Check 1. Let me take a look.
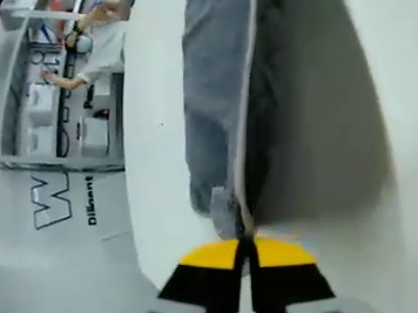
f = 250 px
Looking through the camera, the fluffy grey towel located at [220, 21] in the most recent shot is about 32.2 centimeters away.
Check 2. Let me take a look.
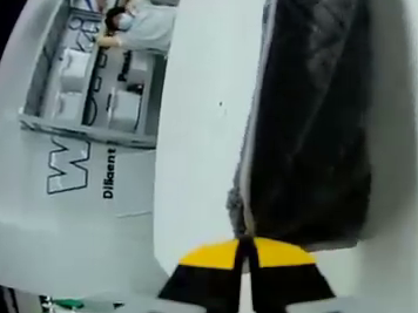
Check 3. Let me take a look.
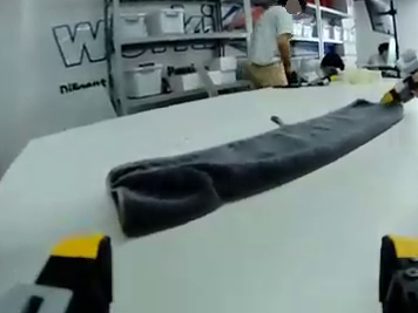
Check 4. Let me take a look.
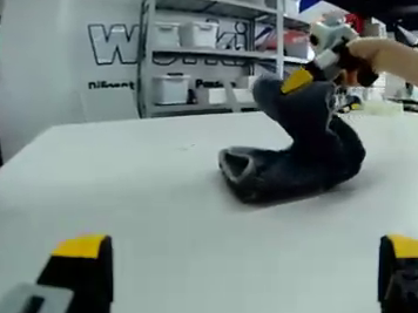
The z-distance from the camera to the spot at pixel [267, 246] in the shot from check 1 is 10.6 centimeters.
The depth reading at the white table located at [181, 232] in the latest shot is 25.4 centimeters.
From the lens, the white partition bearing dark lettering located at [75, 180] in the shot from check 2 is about 220.1 centimeters away.
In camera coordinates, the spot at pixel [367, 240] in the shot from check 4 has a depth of 20.2 centimeters.
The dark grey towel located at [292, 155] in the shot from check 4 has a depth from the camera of 35.3 centimeters.
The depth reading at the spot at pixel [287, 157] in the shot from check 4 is 35.0 centimeters.
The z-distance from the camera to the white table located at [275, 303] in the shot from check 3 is 15.7 centimeters.
